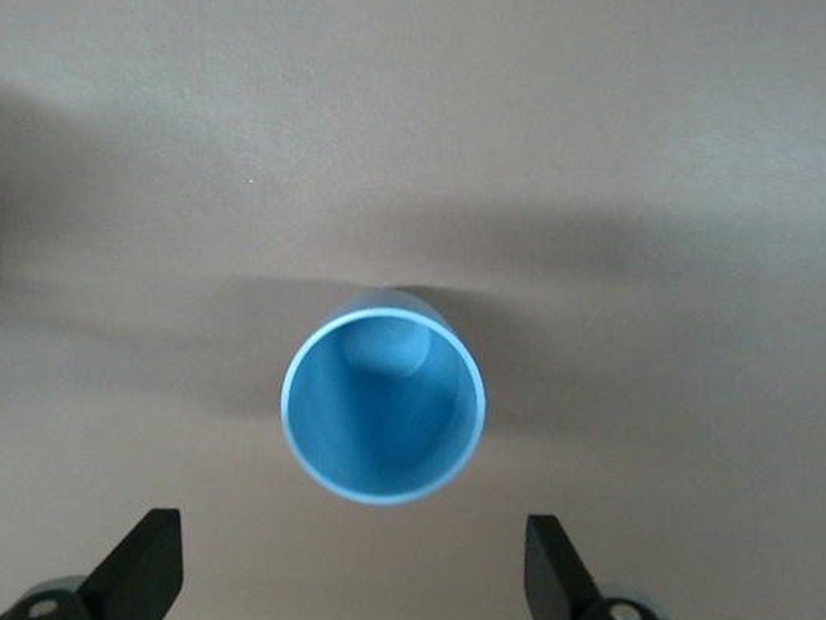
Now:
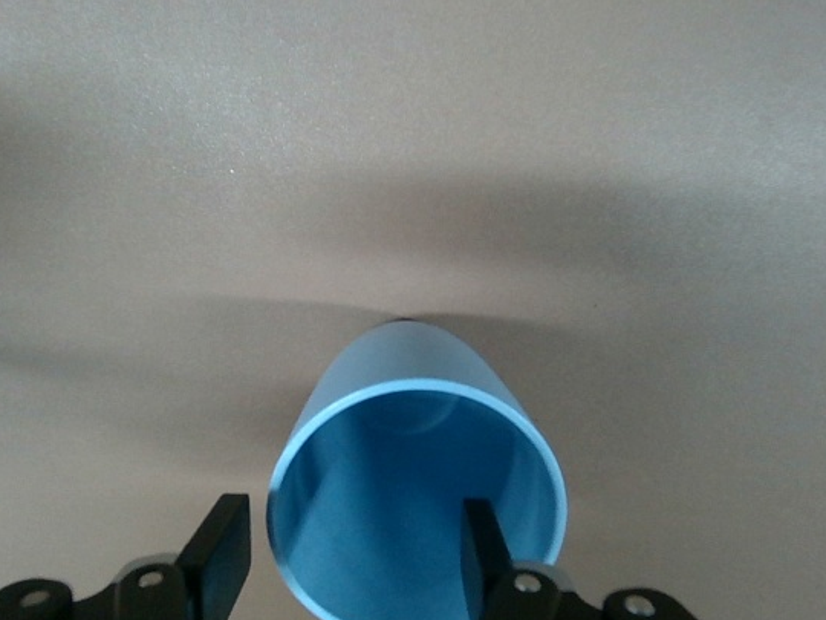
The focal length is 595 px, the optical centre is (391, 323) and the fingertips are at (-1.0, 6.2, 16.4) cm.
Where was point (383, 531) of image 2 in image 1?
[366, 439]
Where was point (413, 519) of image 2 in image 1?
[385, 431]
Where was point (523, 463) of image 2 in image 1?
[463, 392]
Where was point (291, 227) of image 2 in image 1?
[297, 222]
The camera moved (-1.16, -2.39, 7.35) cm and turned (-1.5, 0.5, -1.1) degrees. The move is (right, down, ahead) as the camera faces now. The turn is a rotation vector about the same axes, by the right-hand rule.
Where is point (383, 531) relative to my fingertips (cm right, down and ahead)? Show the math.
Match in image 1: (366, 439)
Lens distortion: small
Without the rotation = (366, 439) rotated by (1.5, -0.5, 1.1) degrees = (359, 422)
Shift in y = 422 - 531 = -109 px
Pixels from centre = 422 - 323 = 99 px
Depth = (focal length × move down - pixels from centre × move ahead) / shift = (595 × (-2.39) - 99 × 7.35) / (-109) = (-1422.05 - 727.65) / (-109) = -2149.7 / (-109) = 19.7 cm
Right of the camera = (x - centre x) × depth / focal length = (383 - 391) × 19.7 / 595 = -0.3 cm
Down from the camera = (y - centre y) × depth / focal length = (531 - 323) × 19.7 / 595 = 6.9 cm
Offset = (right, down, depth) - fingertips = (-0.3, 6.9, 19.7) - (-1.0, 6.2, 16.4) = (0.7, 0.7, 3.3) cm
Between the fingers? no
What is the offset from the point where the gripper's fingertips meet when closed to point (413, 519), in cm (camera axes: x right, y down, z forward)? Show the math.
Match in image 1: (385, 431)
Lens distortion: small
Without the rotation = (385, 431) rotated by (1.5, -0.5, 1.1) degrees = (378, 415)
Shift in y = 415 - 519 = -104 px
Pixels from centre = 415 - 323 = 92 px
Depth = (focal length × move down - pixels from centre × move ahead) / shift = (595 × (-2.39) - 92 × 7.35) / (-104) = (-1422.05 - 676.2) / (-104) = -2098.25 / (-104) = 20.2 cm
Right of the camera = (x - centre x) × depth / focal length = (413 - 391) × 20.2 / 595 = 0.7 cm
Down from the camera = (y - centre y) × depth / focal length = (519 - 323) × 20.2 / 595 = 6.7 cm
Offset = (right, down, depth) - fingertips = (0.7, 6.7, 20.2) - (-1.0, 6.2, 16.4) = (1.7, 0.5, 3.8) cm
Between the fingers? no
